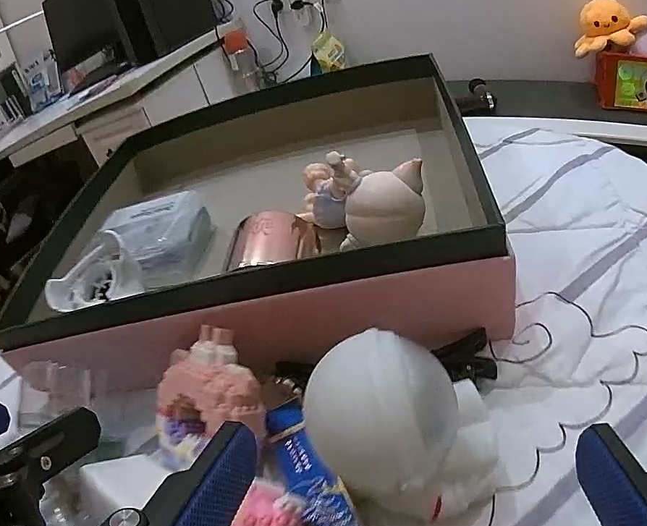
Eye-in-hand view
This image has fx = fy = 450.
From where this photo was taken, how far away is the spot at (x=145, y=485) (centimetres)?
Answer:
15.0
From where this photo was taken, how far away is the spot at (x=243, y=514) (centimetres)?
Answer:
12.9
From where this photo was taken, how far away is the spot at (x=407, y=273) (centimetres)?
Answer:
15.7
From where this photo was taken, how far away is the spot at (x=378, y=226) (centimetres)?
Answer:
21.3
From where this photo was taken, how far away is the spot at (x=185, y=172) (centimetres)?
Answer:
38.9
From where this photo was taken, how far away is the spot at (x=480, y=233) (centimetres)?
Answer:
14.6
